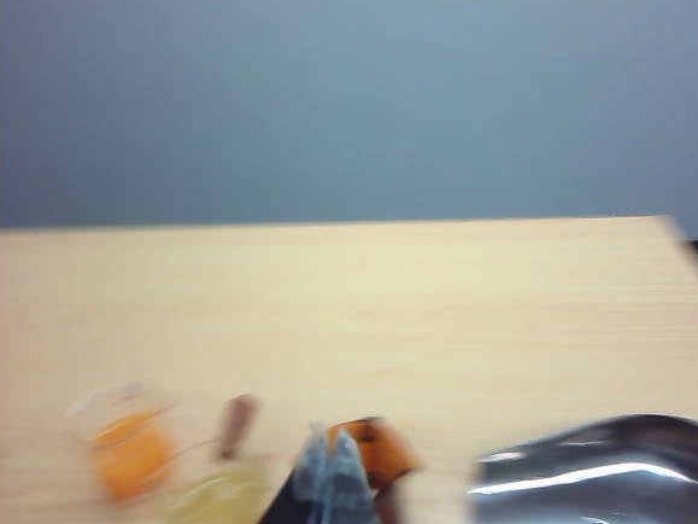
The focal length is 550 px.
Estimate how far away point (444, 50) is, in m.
1.489
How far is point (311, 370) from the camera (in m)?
0.480
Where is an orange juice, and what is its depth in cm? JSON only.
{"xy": [133, 447], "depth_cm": 38.0}
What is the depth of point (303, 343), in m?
0.513
